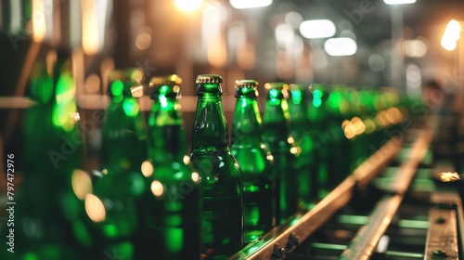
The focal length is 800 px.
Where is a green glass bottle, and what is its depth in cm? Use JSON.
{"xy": [253, 162], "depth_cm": 101.4}
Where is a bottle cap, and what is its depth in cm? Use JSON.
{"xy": [126, 83], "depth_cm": 78.9}
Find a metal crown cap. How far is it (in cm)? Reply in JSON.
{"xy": [127, 75], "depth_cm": 77.9}
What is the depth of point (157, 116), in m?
0.835
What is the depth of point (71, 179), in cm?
73.2
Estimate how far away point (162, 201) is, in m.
0.790
